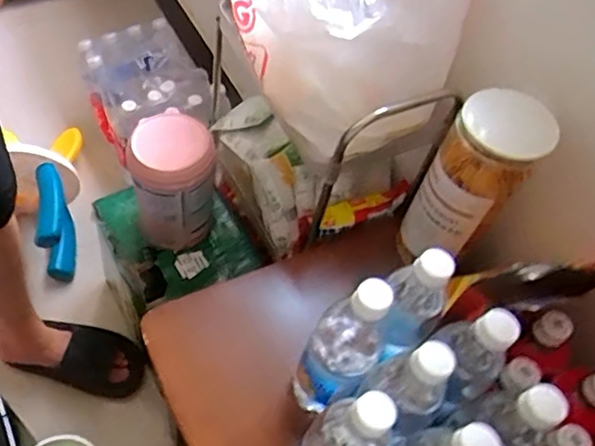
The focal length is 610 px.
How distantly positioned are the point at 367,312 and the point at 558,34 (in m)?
0.339

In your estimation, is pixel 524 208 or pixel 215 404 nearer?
pixel 215 404

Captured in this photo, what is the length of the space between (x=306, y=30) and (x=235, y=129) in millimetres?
364

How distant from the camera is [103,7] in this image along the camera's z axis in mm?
1692

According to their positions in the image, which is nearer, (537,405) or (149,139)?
(537,405)

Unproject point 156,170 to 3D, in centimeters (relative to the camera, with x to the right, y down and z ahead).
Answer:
(-19.8, -7.3, 83.2)

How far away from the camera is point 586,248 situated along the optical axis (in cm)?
76.3

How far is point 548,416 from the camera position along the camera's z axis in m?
0.495

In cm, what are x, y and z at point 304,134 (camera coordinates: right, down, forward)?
(0.5, -10.5, 73.1)

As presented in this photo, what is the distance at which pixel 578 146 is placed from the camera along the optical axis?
67.7cm

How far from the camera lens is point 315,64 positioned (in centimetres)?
68.2

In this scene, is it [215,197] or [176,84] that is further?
[176,84]

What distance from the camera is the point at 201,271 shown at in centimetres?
98.5

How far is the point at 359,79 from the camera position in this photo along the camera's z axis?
69.8 centimetres

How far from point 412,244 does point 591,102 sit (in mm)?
253

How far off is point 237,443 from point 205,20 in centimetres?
107.4

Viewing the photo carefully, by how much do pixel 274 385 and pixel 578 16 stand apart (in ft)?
1.595

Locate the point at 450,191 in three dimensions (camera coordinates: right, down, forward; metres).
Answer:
(0.162, -0.035, 0.700)

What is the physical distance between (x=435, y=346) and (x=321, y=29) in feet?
1.139

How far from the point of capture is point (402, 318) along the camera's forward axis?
611mm

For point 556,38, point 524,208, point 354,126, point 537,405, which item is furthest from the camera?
point 524,208

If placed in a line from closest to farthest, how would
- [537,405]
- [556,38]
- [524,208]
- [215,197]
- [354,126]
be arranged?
[537,405], [556,38], [354,126], [524,208], [215,197]

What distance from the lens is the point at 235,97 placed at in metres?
1.348
